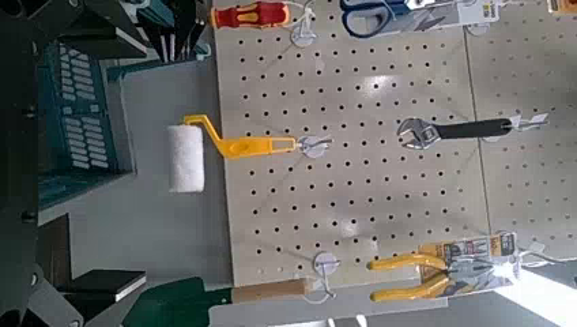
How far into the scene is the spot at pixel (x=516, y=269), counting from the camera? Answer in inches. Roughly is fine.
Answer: About 15 inches.
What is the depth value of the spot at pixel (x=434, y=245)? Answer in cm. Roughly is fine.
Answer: About 37 centimetres.
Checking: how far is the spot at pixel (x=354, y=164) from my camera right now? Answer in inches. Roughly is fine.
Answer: About 18 inches.
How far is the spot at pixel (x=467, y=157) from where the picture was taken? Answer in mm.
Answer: About 456 millimetres.
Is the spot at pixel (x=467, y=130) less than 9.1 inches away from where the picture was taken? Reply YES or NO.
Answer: NO.
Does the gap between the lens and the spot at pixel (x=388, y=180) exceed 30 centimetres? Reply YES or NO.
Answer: YES.
